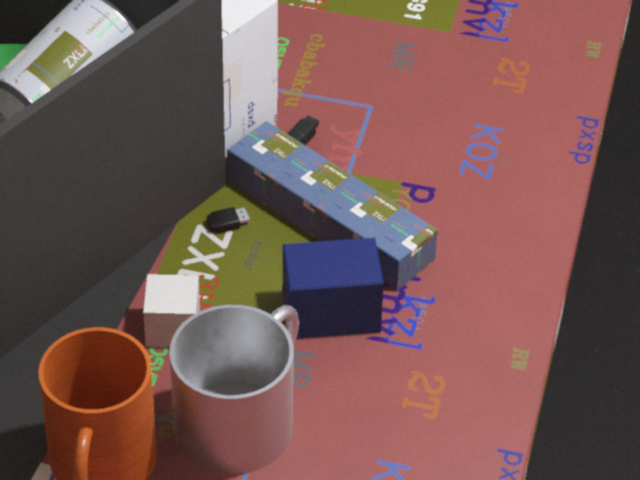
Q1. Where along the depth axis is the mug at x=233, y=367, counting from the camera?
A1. 1.63 metres.

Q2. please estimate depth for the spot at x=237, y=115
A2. 1.77 metres.

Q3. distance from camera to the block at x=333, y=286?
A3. 1.64 metres.

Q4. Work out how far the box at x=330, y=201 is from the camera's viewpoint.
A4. 1.73 metres.

